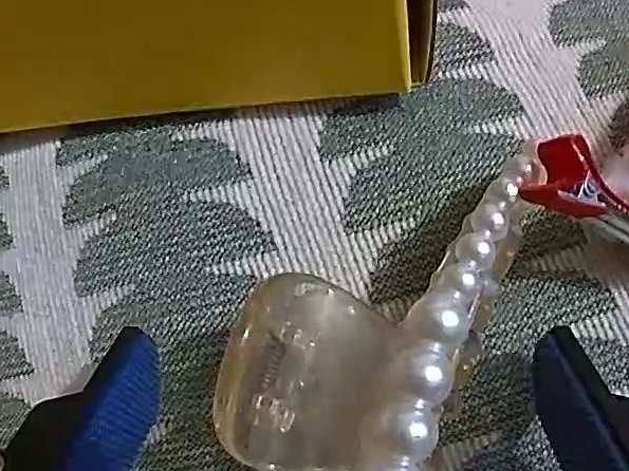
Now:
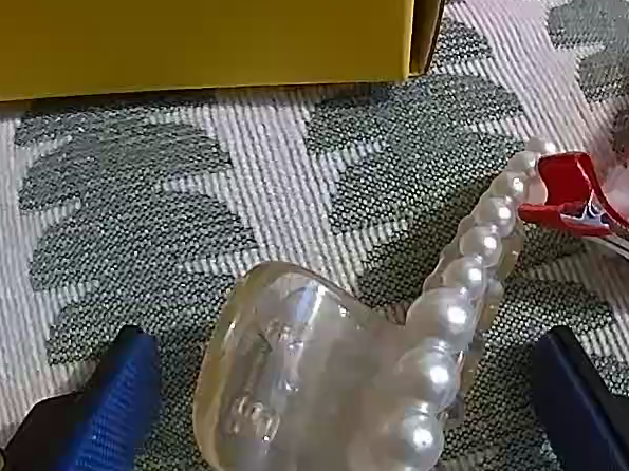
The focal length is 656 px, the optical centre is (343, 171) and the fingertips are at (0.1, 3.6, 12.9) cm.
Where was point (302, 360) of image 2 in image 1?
[314, 358]
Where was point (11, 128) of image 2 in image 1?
[52, 150]
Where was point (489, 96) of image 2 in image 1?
[492, 98]
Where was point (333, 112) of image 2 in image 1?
[344, 121]
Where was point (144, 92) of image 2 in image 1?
[171, 112]
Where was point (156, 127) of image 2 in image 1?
[183, 143]
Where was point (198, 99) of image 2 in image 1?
[220, 116]
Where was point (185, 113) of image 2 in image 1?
[208, 129]
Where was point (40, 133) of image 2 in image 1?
[79, 153]
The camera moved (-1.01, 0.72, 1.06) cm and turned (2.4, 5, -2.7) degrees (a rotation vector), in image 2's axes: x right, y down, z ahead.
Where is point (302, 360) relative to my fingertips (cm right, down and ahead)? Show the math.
Match in image 1: (314, 358)
Lens distortion: small
Without the rotation = (314, 358) rotated by (-2.4, -5, 2.7) degrees = (246, 387)
Shift in x = 246 − 302 = -56 px
Pixels from centre = 246 − 343 = -97 px
Depth = (focal length × move right − pixels from centre × move ahead) ÷ shift = (656 × (-1.01) − (-97) × 1.06) ÷ (-56) = (-662.56 − (-102.82)) ÷ (-56) = -559.74 ÷ (-56) = 10.0 cm
Right of the camera = (x − centre x) × depth ÷ focal length = (302 − 343) × 10.0 ÷ 656 = -0.6 cm
Down from the camera = (y − centre y) × depth ÷ focal length = (360 − 171) × 10.0 ÷ 656 = 2.9 cm
Offset = (right, down, depth) − fingertips = (-0.6, 2.9, 10.0) − (0.1, 3.6, 12.9) = (-0.7, -0.7, -2.9) cm
If I closed now, would that point be between the fingertips? maybe
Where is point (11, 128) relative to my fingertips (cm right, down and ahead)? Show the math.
Match in image 1: (52, 150)
Lens distortion: significant, but it mostly cancels in the depth
Without the rotation = (52, 150) rotated by (-2.4, -5, 2.7) degrees = (-18, 162)
Shift in y = 162 − 128 = 34 px
Pixels from centre = 162 − 171 = -9 px
Depth = (focal length × move down − pixels from centre × move ahead) ÷ shift = (656 × 0.72 − (-9) × 1.06) ÷ 34 = (472.32 − (-9.54)) ÷ 34 = 481.86 ÷ 34 = 14.2 cm
Right of the camera ≈ -7.9 cm
Down from the camera ≈ -1.0 cm
Offset = (right, down, depth) − fingertips = (-7.9, -1.0, 14.2) − (0.1, 3.6, 12.9) = (-8.0, -4.6, 1.3) cm
If I closed now, would that point be between the fingertips? no
